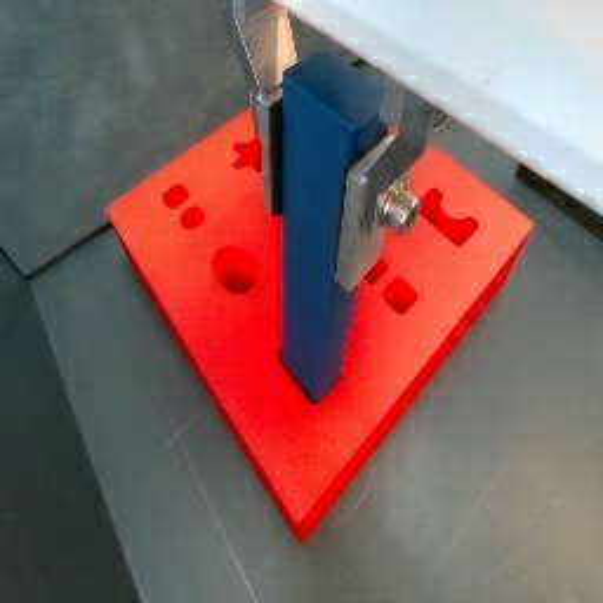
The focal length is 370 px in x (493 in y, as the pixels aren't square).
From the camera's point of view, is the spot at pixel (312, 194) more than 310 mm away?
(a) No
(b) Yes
(a)
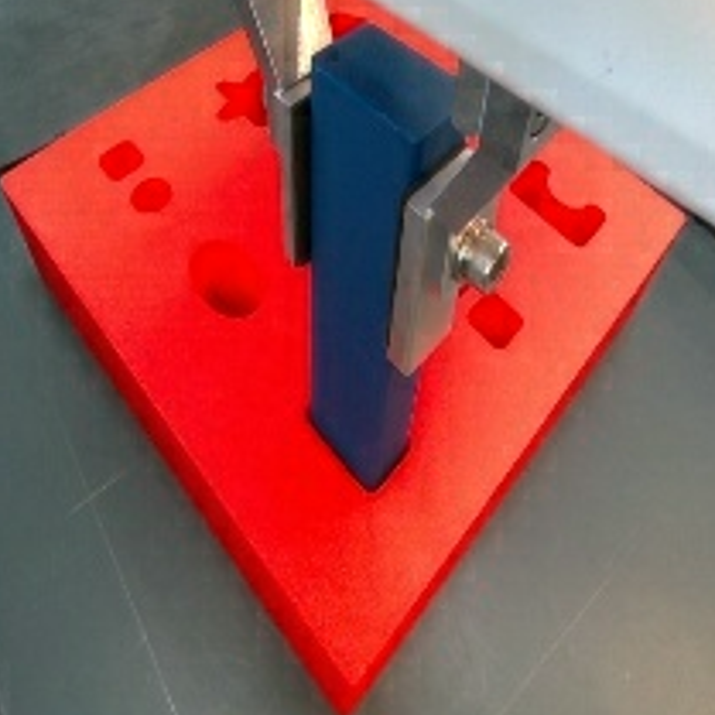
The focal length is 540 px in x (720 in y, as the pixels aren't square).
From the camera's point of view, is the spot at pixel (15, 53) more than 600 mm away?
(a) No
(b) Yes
(a)
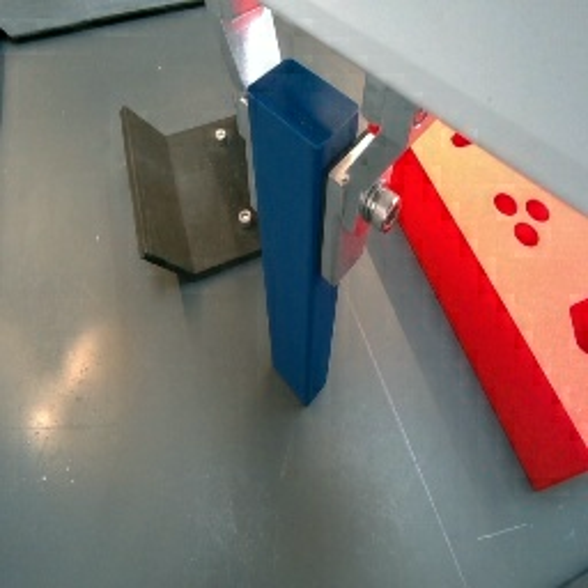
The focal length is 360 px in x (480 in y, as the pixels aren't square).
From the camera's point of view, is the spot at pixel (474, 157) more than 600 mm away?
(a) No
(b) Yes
(a)
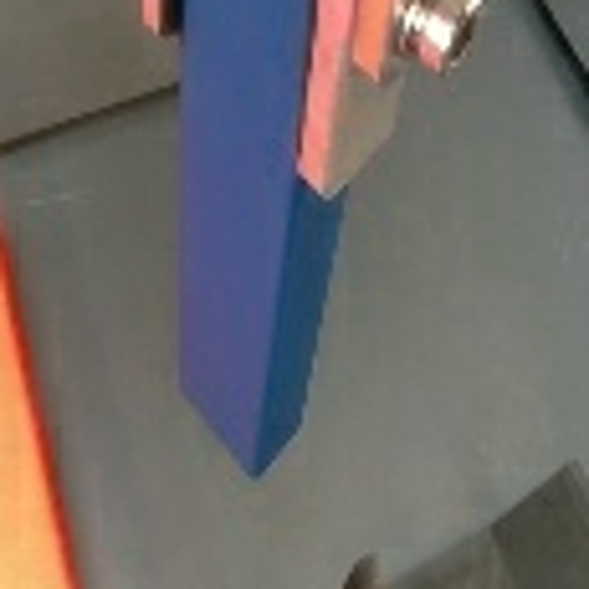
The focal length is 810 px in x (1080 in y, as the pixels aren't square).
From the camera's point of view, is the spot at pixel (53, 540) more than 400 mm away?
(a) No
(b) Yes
(a)
